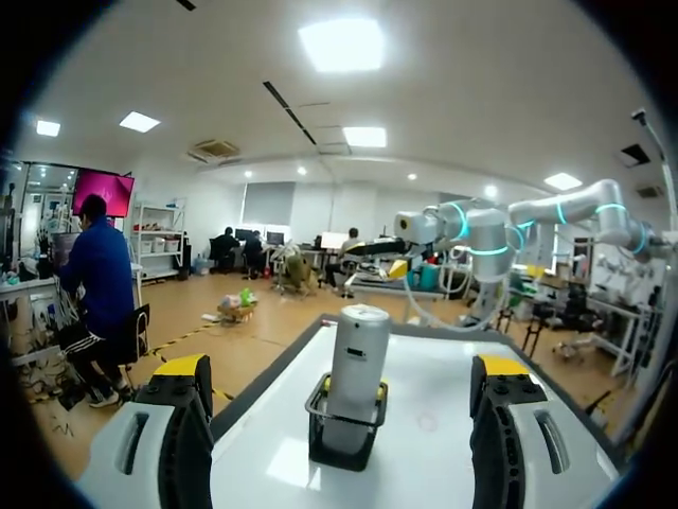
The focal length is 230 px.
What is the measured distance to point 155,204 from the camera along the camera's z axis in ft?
10.373

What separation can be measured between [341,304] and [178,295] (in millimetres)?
2730

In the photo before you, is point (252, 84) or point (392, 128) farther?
point (392, 128)

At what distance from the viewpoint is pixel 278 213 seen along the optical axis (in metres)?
5.213

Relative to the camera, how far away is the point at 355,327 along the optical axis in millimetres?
179

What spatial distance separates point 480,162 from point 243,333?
4285 millimetres

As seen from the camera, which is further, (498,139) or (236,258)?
(236,258)

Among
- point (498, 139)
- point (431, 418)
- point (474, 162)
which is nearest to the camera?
point (431, 418)

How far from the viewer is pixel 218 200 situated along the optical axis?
4790mm

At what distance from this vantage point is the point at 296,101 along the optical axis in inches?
81.62

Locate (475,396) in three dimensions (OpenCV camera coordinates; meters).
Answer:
(0.056, 0.058, 0.072)

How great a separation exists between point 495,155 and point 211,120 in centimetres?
425.3

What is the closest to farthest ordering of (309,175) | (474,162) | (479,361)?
(479,361)
(474,162)
(309,175)

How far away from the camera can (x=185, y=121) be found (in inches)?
83.12

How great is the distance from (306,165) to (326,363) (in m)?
4.379

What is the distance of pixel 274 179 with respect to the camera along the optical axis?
510.3cm

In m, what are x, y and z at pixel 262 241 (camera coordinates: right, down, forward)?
(-2.015, -0.518, 5.227)

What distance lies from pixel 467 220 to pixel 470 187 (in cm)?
459.8

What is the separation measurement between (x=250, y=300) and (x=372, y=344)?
8.722 feet

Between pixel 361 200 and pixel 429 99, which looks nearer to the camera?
pixel 429 99

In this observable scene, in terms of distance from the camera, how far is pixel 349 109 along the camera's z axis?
2272 millimetres

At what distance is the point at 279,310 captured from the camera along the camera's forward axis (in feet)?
9.916

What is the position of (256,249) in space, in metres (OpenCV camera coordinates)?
(-2.053, -0.297, 4.983)
